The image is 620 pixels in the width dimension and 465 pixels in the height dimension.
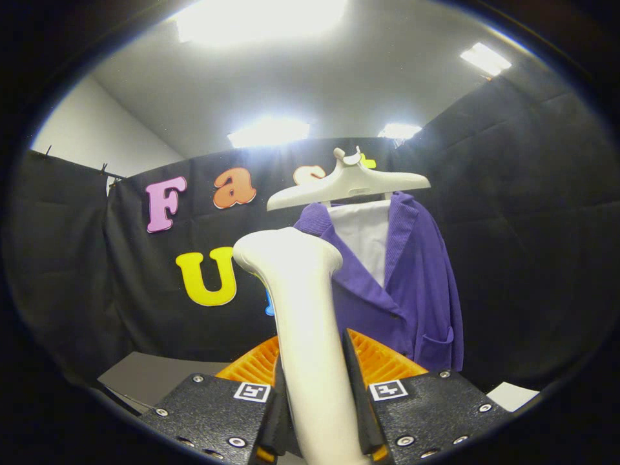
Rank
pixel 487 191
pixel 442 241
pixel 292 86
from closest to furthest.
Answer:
pixel 442 241
pixel 487 191
pixel 292 86

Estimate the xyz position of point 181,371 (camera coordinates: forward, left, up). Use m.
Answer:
(0.383, 0.373, -0.440)

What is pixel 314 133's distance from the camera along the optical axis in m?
2.816

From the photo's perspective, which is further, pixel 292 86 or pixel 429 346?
pixel 292 86

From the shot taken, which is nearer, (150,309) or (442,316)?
(442,316)

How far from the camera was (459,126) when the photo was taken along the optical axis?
2.149 feet

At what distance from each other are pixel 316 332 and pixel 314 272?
0.160 feet

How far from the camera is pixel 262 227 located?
102.9 centimetres

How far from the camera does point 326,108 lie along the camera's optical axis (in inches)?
88.46

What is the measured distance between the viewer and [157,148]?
6.465ft

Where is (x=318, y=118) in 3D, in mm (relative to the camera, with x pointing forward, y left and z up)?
(2462, -99, 1761)

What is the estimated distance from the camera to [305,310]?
11.8 centimetres

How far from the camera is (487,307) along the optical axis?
610 millimetres

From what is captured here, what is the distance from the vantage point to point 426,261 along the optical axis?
0.403 meters

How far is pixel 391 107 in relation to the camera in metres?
2.207

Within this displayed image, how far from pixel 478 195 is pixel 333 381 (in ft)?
3.105

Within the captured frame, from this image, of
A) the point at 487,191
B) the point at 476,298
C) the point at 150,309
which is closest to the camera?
the point at 487,191

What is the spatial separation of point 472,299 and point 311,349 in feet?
3.320

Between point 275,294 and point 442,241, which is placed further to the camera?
point 442,241

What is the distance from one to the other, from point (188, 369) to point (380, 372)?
619 mm

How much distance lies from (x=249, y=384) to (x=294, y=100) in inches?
105.45

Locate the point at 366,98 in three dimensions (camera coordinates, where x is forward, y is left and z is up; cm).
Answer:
(202.2, -66.1, 189.0)

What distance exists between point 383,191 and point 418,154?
86.0 cm
